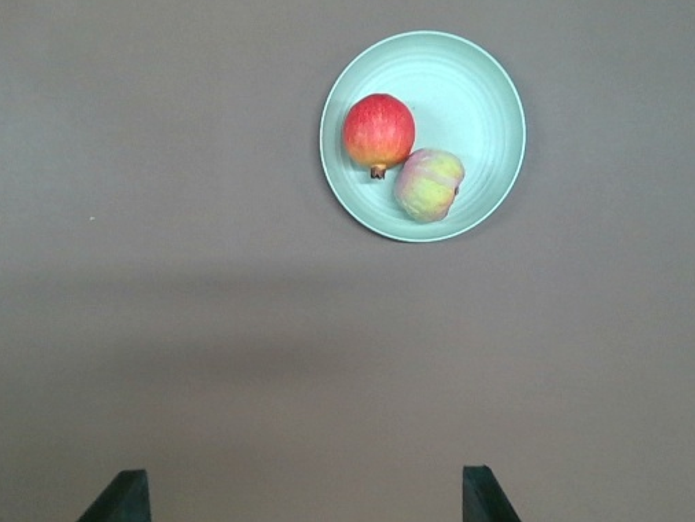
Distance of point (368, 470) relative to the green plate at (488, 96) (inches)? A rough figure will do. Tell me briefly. The direct distance between the green plate at (488, 96) and point (368, 470) works out to 18 inches.
